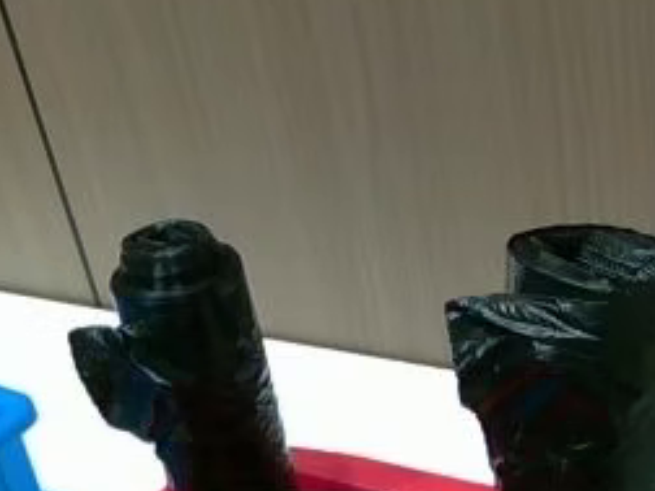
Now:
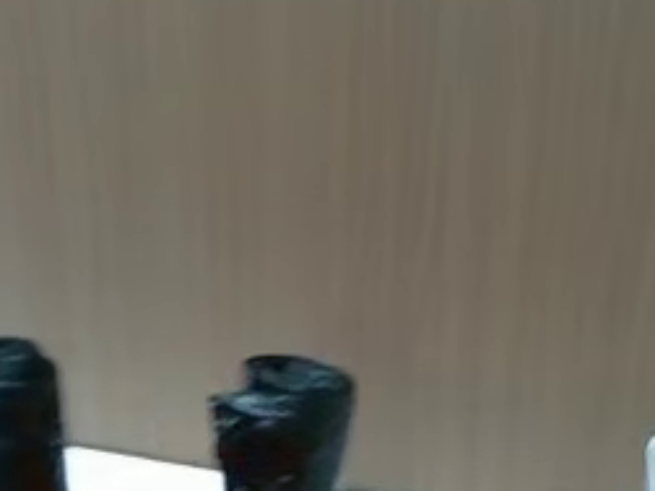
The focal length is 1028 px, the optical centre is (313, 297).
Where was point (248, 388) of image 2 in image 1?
[514, 287]
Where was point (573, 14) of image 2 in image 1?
out of view
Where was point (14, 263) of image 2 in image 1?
[274, 129]
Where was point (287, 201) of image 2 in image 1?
out of view
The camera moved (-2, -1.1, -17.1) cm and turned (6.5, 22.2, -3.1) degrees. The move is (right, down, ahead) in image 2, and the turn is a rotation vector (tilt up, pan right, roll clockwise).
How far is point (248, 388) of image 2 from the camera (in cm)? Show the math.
Match in image 1: (514, 287)
Lens distortion: small
Without the rotation = (514, 287) rotated by (-6.5, -22.2, 3.1) degrees = (107, 405)
Shift in x = 107 - 248 = -141 px
Pixels from centre = 107 - 313 = -206 px
Depth = (focal length × move right - pixels from centre × move ahead) / shift = (1028 × (-2) - (-206) × (-17.1)) / (-141) = (-2056 - 3522.6) / (-141) = -5578.6 / (-141) = 39.6 cm
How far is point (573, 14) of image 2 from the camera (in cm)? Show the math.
Match in image 1: out of view, so can't triangulate
Depth ≈ 49.6 cm
